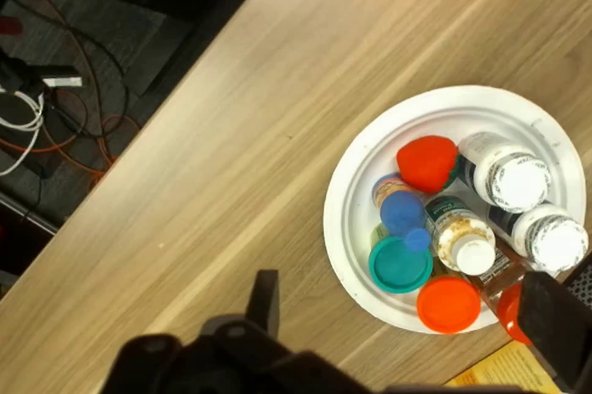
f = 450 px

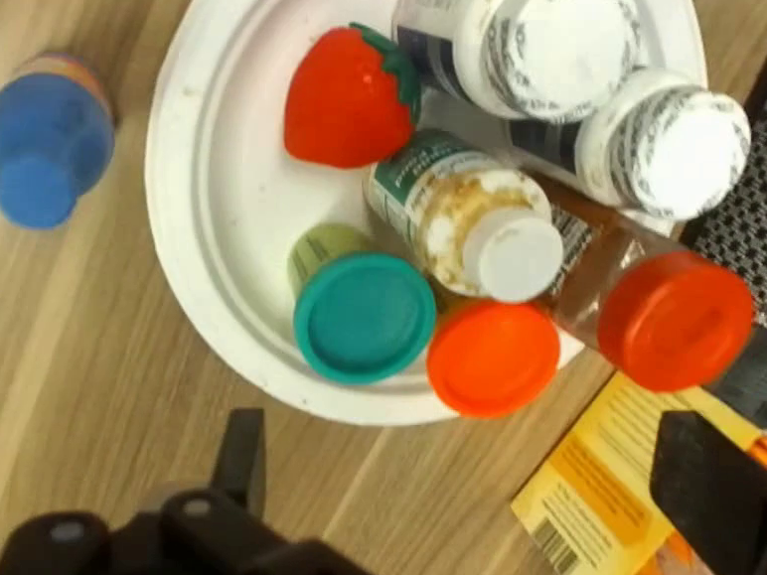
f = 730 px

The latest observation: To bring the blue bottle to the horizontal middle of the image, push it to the right.
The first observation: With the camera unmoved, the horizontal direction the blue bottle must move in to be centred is left.
